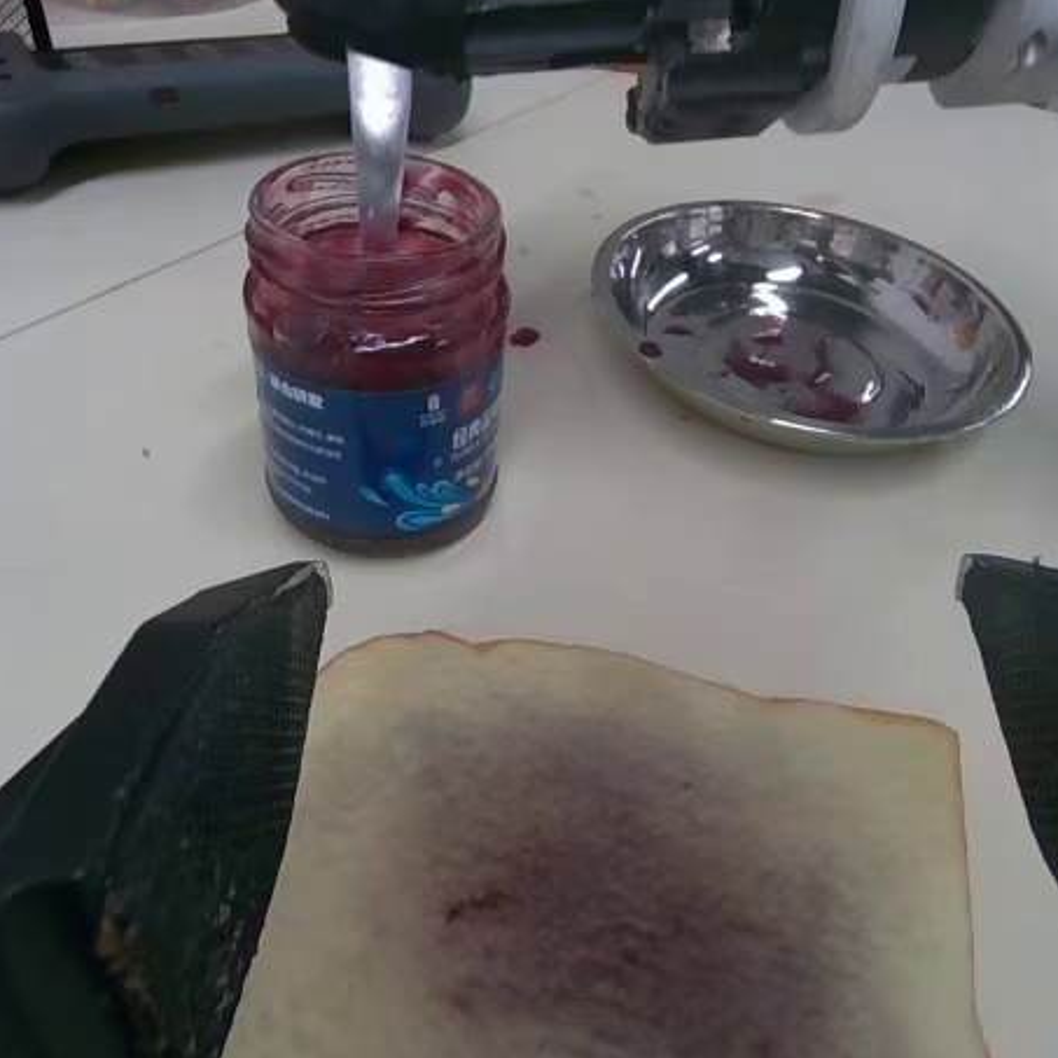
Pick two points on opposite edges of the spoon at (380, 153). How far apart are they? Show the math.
Actual size ≈ 3.4 cm
Edges: (380, 61), (380, 239)
Apparent size = 239 − 61 = 178 px
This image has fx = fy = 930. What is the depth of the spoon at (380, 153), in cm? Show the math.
Distance = focal length × actual size ÷ apparent size = 930 × 3.4 ÷ 178 = 17.8 cm
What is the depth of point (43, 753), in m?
0.06
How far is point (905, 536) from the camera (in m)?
0.26
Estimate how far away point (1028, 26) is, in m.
0.16
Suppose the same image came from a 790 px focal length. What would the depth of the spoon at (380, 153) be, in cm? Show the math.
Distance = focal length × actual size ÷ apparent size = 790 × 3.4 ÷ 178 = 15.1 cm
